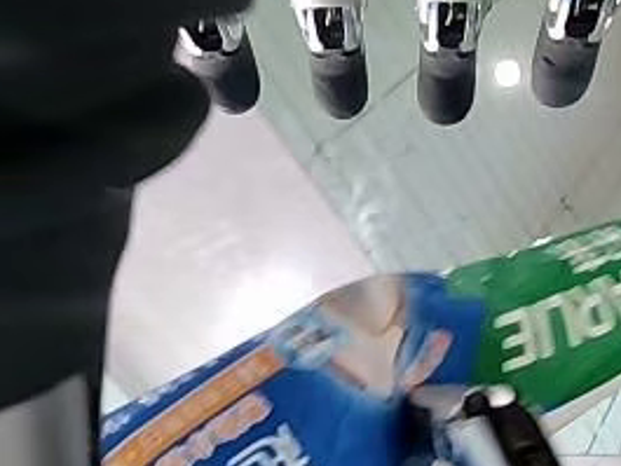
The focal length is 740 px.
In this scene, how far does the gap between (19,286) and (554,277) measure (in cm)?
17.2

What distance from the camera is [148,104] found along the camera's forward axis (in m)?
0.067

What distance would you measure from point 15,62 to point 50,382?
2.9 cm

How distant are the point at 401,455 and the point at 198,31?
0.104 meters

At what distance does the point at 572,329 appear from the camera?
194mm

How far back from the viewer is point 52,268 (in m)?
0.063

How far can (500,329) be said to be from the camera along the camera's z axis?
0.636 ft

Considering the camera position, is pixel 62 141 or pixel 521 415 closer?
pixel 62 141

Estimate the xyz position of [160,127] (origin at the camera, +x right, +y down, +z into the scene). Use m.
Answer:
(-0.014, -0.010, 0.071)

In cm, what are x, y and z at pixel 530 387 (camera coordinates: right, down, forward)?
(5.8, 4.0, 18.5)

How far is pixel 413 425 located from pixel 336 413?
0.062 feet

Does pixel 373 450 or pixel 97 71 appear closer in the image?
pixel 97 71

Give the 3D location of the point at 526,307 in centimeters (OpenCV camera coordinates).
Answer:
(6.0, 2.1, 19.8)

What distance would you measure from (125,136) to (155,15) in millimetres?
10

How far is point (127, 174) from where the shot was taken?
0.068 metres

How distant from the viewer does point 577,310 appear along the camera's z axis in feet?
0.646

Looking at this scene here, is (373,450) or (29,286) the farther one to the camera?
(373,450)

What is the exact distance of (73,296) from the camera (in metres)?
0.067

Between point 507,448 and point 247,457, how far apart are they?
0.195 feet

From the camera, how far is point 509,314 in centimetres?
19.7

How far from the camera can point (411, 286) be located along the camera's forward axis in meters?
0.208
